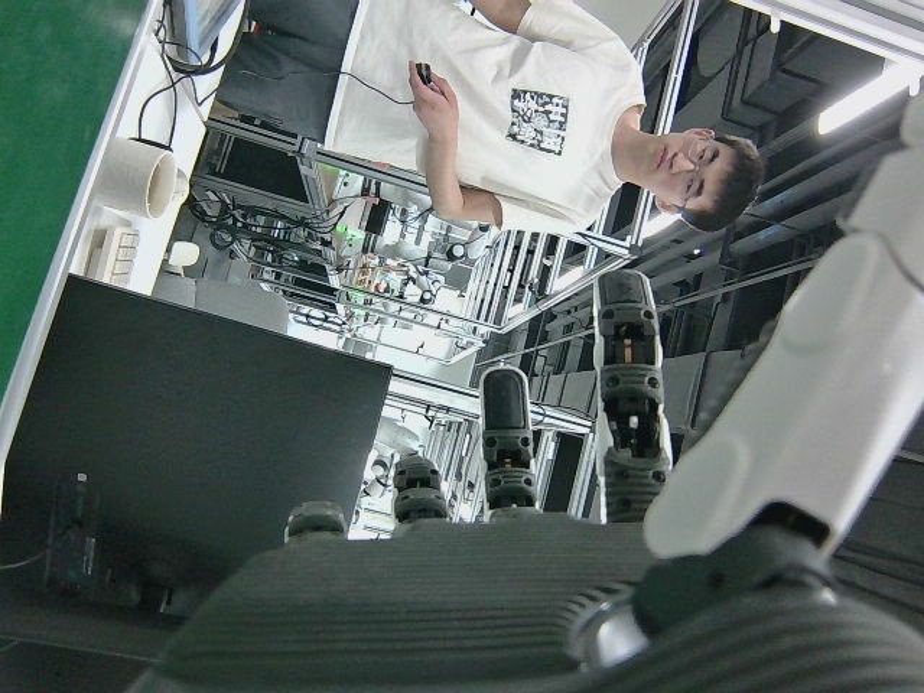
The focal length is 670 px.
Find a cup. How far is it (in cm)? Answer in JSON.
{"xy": [139, 176], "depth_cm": 77.2}
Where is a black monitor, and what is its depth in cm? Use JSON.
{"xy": [204, 425], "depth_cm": 59.0}
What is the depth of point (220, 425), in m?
0.590
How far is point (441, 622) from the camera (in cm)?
8.5
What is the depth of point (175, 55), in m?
0.946
